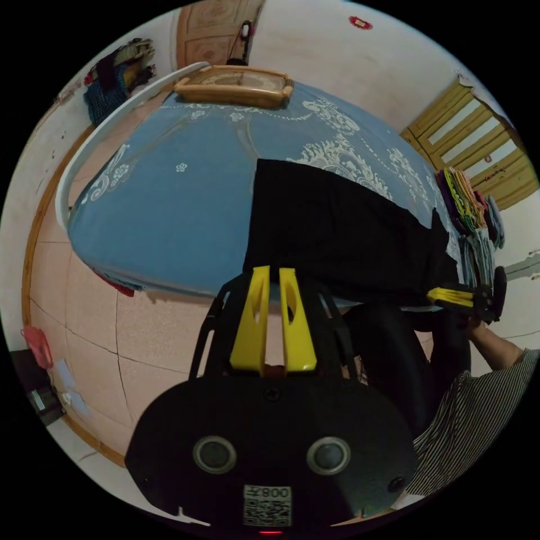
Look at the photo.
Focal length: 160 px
Taking depth into account, pixel [136, 238] and pixel [318, 158] are 50.2 centimeters apart.
Between pixel [292, 186] and pixel [318, 158], the one closer to the camera is pixel [292, 186].
The extra depth of pixel [250, 152] over pixel [222, 274] is 4.9 centimeters.
